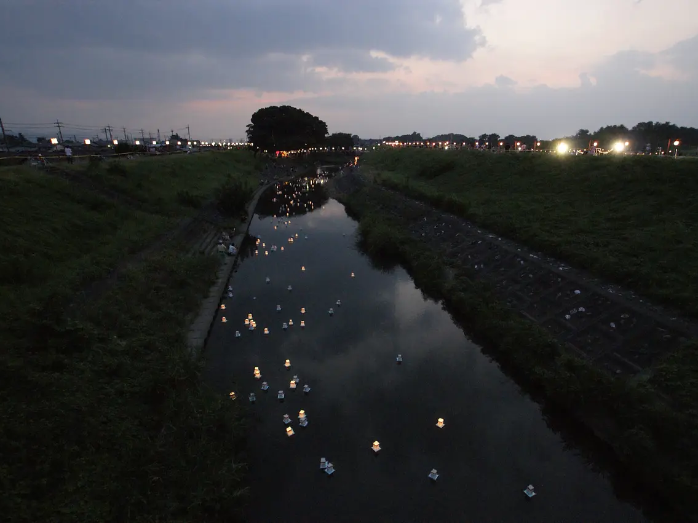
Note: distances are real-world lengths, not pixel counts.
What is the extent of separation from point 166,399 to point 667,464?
43.8 ft

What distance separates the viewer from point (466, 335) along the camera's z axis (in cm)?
1692

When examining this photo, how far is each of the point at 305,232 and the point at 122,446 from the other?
28.0 m

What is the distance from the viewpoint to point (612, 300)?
14.6 meters

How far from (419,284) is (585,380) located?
1207cm

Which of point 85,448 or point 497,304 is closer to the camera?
point 85,448

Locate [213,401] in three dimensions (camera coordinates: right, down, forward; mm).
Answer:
(-4078, 4224, 10975)

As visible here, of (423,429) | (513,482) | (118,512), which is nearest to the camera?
(118,512)

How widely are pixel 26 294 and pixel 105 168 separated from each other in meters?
23.6

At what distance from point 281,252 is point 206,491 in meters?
21.5

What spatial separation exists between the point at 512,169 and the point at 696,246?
25795 millimetres

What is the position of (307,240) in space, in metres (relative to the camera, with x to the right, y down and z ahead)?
(-3.67, -1.88, 32.56)

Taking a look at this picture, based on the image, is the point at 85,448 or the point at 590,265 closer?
the point at 85,448

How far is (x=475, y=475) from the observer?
9738 millimetres

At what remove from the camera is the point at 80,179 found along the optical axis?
27.8 m

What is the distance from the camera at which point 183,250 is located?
23730 mm

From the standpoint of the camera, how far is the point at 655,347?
11.9 metres

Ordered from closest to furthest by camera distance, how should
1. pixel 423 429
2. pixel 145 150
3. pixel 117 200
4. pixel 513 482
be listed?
1. pixel 513 482
2. pixel 423 429
3. pixel 117 200
4. pixel 145 150

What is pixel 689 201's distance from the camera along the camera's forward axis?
20.6 m

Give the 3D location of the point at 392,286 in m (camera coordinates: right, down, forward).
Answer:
(2.74, 1.56, 22.69)

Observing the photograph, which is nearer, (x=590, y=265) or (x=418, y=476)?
(x=418, y=476)

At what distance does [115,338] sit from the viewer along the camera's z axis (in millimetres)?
11897

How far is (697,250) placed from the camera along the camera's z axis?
15722 millimetres
